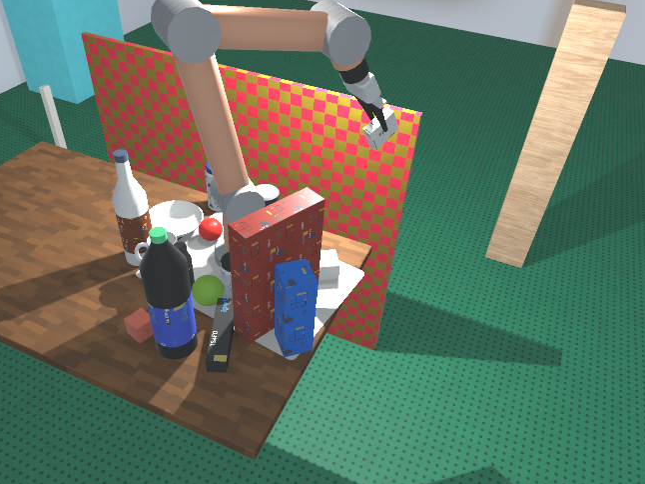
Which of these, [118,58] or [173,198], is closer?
[173,198]

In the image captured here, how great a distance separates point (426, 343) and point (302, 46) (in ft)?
4.762

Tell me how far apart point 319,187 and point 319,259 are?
61.6 centimetres

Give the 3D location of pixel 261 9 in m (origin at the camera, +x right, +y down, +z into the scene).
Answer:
(-0.115, -0.433, 1.011)

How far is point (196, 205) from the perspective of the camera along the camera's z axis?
1490 mm

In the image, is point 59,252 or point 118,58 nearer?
point 59,252

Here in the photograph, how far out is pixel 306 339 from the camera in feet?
3.738

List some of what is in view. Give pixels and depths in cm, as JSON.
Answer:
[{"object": "block", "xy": [139, 325], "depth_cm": 113.7}, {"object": "bottle", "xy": [169, 296], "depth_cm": 101.2}, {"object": "box", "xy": [267, 249], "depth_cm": 104.4}]

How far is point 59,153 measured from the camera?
5.610ft

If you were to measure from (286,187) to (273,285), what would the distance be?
759mm

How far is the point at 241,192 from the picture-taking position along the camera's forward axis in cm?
119.9

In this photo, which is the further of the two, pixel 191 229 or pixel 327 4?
pixel 191 229

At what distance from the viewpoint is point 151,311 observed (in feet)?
3.447

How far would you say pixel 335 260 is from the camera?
1.333m

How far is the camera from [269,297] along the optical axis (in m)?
1.134

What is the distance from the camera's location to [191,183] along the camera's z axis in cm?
200.1

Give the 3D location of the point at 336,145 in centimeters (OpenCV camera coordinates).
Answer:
(4.4, -29.4, 164.9)

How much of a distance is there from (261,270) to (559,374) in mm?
1546
